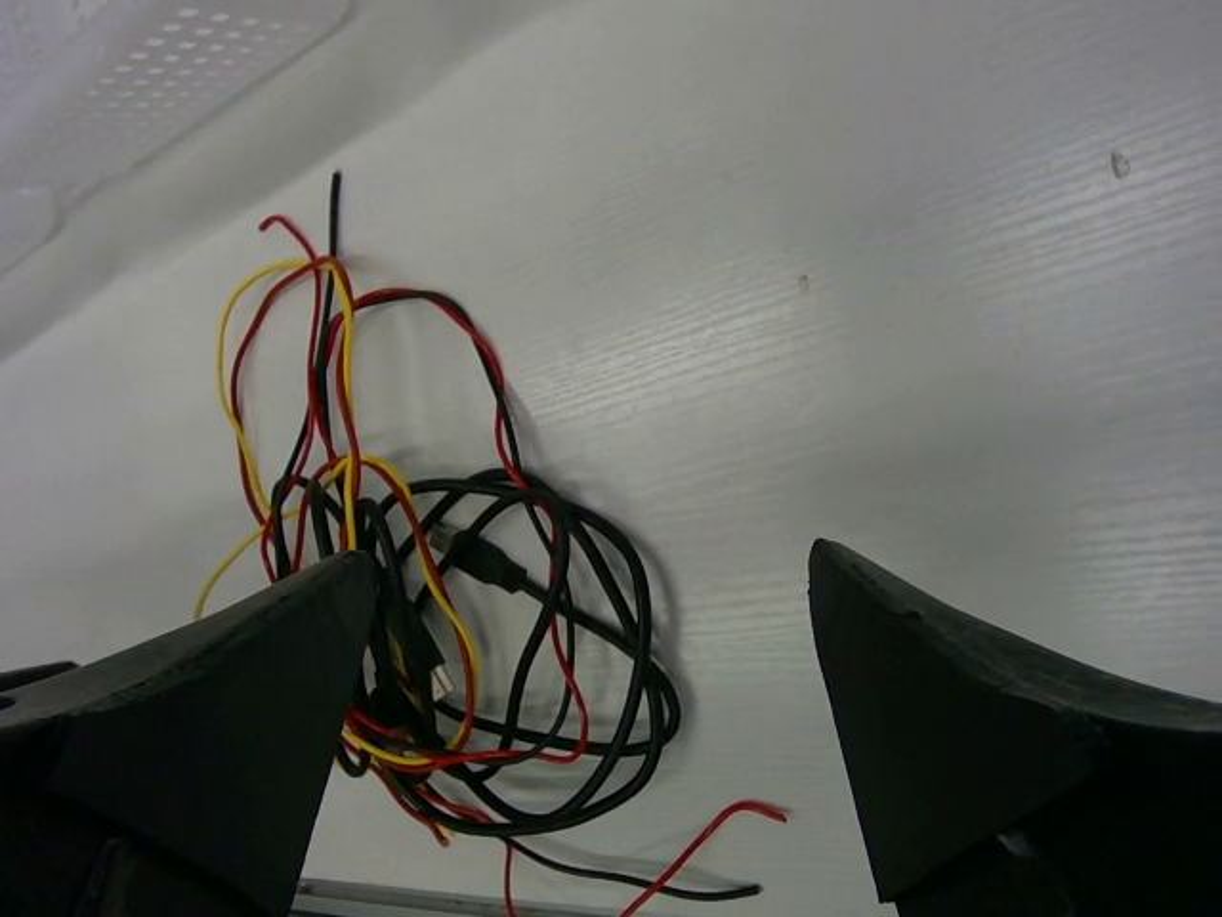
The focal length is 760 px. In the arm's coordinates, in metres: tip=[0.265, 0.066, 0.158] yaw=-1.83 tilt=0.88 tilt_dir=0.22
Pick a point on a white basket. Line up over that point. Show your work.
White basket: pixel (104, 77)
Going straight down, the gripper lands at: (787, 475)
Gap right in the picture ≈ -0.194 m
Gap up in the picture ≈ 0.136 m
Picture right, in the arm's axes = (cos(yaw), sin(yaw)) = (cos(-1.83), sin(-1.83)) = (-0.256, -0.967)
Picture up, in the arm's axes = (-sin(yaw), cos(yaw)) = (0.967, -0.256)
Move = gap right × picture right + gap up × picture up = -0.194 × (-0.256, -0.967) + 0.136 × (0.967, -0.256) = (0.181, 0.153) m
New position = tip + move = (0.265, 0.066) + (0.181, 0.153) = (0.446, 0.219) m
Distance to move = √(0.181² + 0.153²) = 0.237 m
Lined up before the move (within 0.02 m)? 0.237 ≥ 0.02, so no
